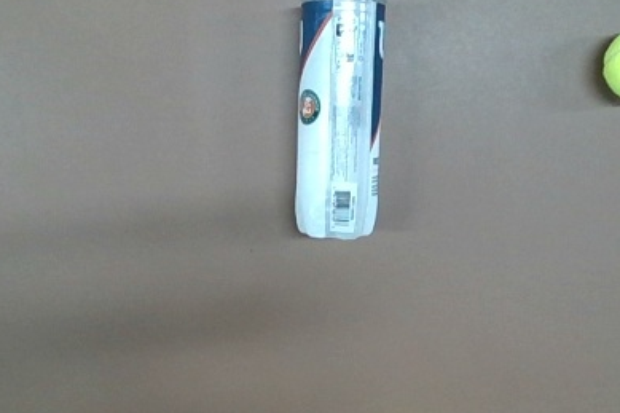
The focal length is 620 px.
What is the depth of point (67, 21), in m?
0.582
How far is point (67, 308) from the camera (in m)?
0.638
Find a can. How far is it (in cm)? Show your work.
Location: (341, 114)
Edges: (298, 113), (380, 116)
Span in the image = sqrt((380 - 298)^2 + (116 - 113)^2) = 82 px
Physical span: about 7.1 cm
Depth = focal length * physical span / span in the image = 620 * 7.1 / 82 = 53.7 cm
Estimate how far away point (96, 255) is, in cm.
62.7
